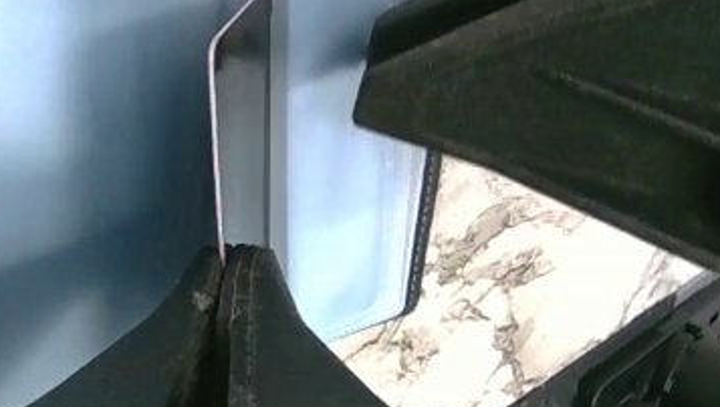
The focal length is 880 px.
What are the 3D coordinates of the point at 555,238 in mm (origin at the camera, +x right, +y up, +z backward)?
(72, -13, -335)

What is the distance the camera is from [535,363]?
360mm

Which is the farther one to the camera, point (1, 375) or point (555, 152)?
point (555, 152)

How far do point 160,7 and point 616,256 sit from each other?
294 millimetres

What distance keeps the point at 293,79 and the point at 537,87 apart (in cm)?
4.8

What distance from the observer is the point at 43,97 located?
0.420 ft

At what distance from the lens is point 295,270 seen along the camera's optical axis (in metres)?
0.194

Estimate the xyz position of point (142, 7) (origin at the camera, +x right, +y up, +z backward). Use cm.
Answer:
(-3.6, 3.2, -13.9)

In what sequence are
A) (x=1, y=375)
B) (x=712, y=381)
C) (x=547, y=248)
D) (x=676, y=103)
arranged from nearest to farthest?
(x=1, y=375), (x=676, y=103), (x=547, y=248), (x=712, y=381)

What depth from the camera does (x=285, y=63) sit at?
0.563 ft

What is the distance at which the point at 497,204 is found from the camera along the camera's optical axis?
290mm

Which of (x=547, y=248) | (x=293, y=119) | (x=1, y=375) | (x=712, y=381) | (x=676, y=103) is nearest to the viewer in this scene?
(x=1, y=375)

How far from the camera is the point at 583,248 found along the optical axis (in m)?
0.360

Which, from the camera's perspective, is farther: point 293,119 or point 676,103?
point 293,119

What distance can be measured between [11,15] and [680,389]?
41.3 cm

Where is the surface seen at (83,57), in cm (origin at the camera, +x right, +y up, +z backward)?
(-4.3, 2.3, -13.2)

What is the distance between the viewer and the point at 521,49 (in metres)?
0.159

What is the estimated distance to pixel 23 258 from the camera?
133 millimetres

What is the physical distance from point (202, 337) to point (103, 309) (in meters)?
0.056

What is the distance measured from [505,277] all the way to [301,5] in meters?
0.168

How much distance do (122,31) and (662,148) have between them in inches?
3.93

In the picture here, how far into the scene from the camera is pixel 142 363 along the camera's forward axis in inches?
3.56

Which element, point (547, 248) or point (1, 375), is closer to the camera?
point (1, 375)
